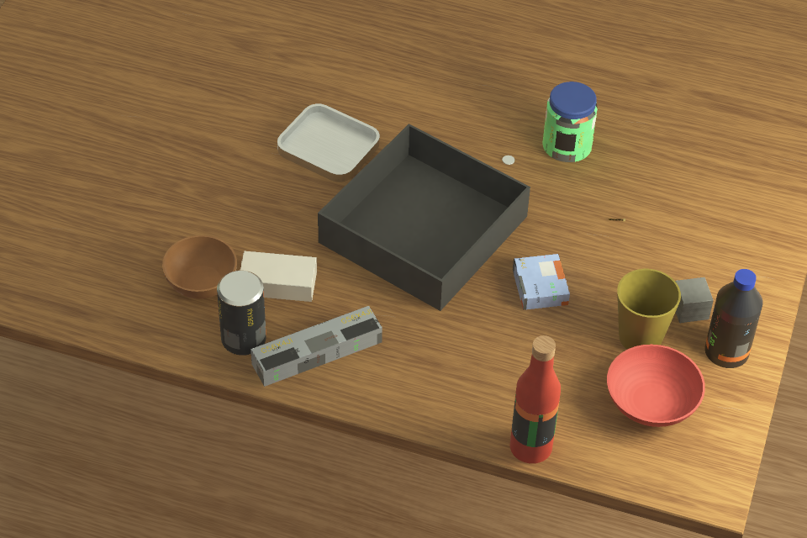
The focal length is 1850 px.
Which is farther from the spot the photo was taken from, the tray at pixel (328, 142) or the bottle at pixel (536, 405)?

The tray

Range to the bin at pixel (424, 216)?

About 2.88 metres

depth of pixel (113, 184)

About 2.91 metres

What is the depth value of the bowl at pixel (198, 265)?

About 2.80 metres

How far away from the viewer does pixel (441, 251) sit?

About 2.83 metres

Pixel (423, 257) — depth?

About 2.82 metres

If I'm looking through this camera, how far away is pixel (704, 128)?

About 3.02 metres

